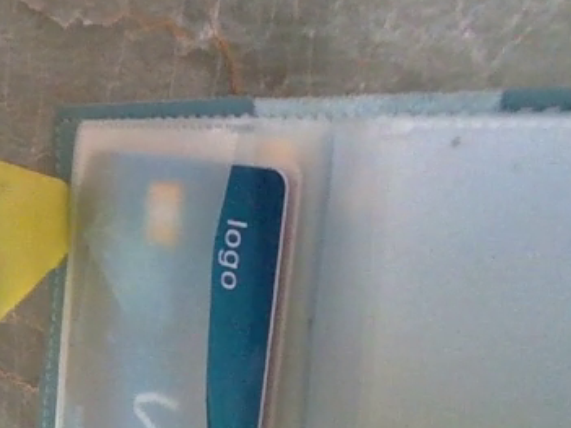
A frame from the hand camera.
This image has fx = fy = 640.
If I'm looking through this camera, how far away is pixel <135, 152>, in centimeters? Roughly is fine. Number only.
13

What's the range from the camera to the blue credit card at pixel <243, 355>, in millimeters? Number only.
110

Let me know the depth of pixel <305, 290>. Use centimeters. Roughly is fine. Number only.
11

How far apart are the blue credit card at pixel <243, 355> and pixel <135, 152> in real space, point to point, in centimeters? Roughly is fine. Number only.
5

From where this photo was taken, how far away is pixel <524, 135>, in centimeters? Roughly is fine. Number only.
9

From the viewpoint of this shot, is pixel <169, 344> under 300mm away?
yes

